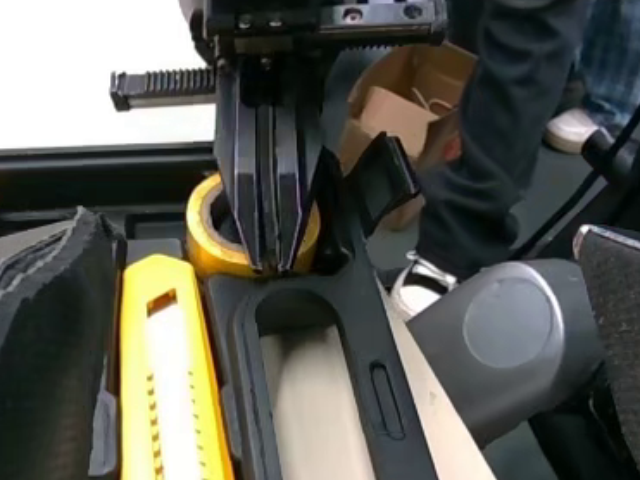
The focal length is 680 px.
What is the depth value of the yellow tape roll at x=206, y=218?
about 23.3 cm

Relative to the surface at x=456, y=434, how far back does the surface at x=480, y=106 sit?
about 78.3 cm

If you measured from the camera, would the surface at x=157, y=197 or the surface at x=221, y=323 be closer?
the surface at x=221, y=323

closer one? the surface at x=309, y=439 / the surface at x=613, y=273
the surface at x=613, y=273

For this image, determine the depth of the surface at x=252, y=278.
about 22.5 cm

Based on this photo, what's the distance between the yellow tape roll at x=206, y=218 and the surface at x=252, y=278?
about 2.7 cm

